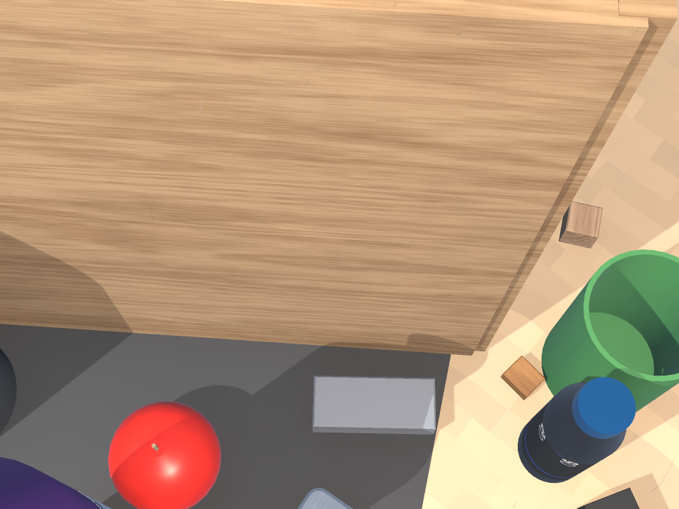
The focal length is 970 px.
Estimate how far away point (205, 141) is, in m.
0.38
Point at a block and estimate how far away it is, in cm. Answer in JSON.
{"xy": [374, 405], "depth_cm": 61.3}
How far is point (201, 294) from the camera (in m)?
0.56
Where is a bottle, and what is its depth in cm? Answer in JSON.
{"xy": [576, 429], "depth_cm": 51.7}
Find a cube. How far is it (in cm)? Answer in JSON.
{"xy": [581, 225], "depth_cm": 65.7}
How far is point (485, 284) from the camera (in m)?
0.51
